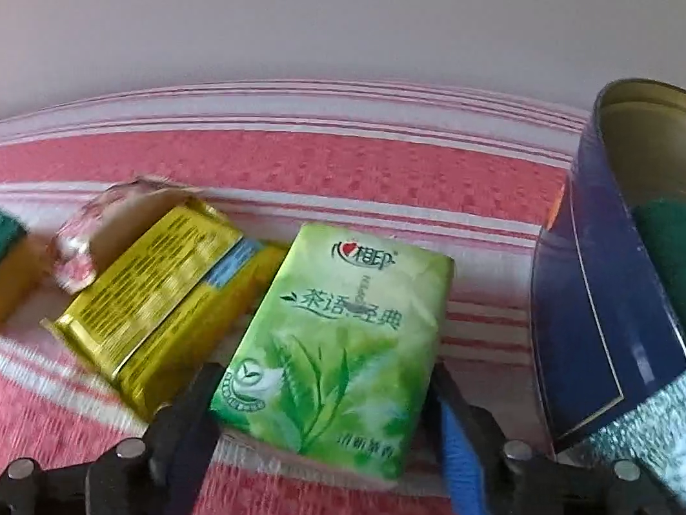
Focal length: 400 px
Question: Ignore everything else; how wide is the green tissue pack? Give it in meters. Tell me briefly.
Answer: About 0.052 m.

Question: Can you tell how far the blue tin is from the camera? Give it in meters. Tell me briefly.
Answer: Roughly 0.096 m.

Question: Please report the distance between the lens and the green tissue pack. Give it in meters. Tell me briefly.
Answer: Looks like 0.107 m.

